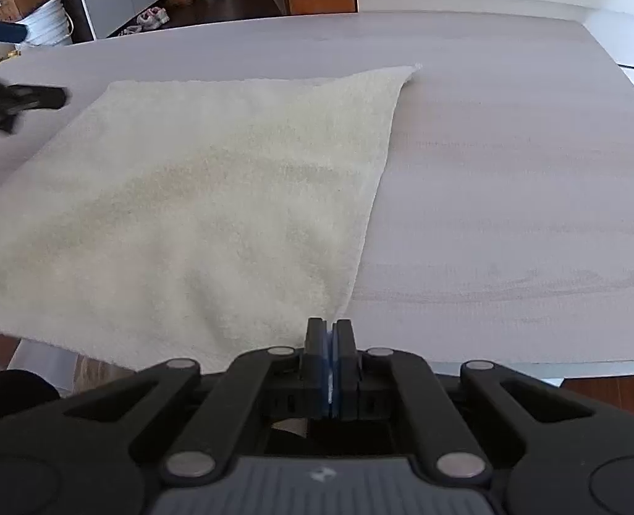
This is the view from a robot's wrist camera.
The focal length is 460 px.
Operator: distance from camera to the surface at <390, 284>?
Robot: Approximately 19.9 centimeters
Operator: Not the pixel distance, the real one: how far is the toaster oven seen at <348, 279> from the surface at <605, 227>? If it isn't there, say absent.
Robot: absent
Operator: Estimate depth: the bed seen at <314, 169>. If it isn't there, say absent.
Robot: absent
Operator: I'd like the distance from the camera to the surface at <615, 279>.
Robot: Approximately 18.1 centimeters
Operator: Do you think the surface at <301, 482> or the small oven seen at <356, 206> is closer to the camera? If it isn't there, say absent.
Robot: absent
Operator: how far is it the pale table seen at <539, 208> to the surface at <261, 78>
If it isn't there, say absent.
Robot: Approximately 23.8 centimeters
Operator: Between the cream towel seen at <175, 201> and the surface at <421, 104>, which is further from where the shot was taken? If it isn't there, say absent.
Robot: The surface at <421, 104>
